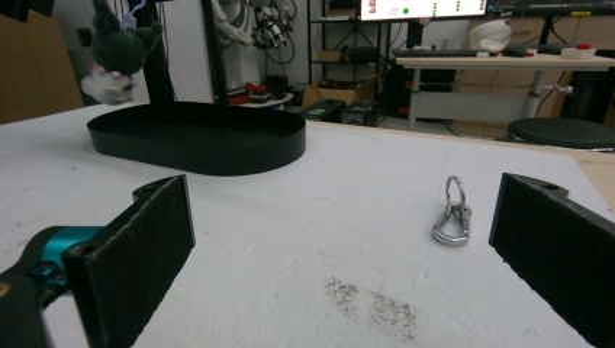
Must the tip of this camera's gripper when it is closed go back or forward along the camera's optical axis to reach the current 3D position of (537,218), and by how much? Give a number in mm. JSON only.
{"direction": "back", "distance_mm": 41}

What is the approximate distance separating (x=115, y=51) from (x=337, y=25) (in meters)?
3.196

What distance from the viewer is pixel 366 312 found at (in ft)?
0.538

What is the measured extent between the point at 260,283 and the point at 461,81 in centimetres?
229.6

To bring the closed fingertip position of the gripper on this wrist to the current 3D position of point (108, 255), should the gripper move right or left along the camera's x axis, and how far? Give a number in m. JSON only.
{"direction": "left", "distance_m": 0.045}

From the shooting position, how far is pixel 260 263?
0.201 metres

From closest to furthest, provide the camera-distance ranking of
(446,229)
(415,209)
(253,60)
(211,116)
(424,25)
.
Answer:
(446,229) → (415,209) → (211,116) → (424,25) → (253,60)

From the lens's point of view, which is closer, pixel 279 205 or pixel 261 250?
pixel 261 250

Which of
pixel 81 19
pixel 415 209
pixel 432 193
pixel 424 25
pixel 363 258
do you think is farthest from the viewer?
pixel 81 19

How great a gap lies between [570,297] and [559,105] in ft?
8.437

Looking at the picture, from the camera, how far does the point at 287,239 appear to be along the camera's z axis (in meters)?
0.221

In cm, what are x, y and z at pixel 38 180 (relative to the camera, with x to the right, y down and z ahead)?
(-27.3, 0.6, 31.8)

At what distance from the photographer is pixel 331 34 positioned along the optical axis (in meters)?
3.289

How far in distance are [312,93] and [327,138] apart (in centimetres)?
236.3

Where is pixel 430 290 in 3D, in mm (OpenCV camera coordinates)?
(69, 65, 176)

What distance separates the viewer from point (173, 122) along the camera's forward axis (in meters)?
0.495

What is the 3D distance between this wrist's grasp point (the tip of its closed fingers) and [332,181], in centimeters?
19.0

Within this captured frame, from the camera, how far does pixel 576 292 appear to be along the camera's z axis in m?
0.063

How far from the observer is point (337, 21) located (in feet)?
9.834

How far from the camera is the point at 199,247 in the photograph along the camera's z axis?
217 mm

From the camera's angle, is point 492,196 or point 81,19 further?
point 81,19

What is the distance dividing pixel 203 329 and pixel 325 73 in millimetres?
3288

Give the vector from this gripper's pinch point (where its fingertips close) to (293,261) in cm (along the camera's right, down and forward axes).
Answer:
(-1.7, 4.8, 8.9)

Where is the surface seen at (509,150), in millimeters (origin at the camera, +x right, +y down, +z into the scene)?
(236, -28, 363)

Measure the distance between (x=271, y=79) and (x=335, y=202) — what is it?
10.100 feet

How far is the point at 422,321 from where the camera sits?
15.8 cm

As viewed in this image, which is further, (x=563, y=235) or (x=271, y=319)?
(x=271, y=319)
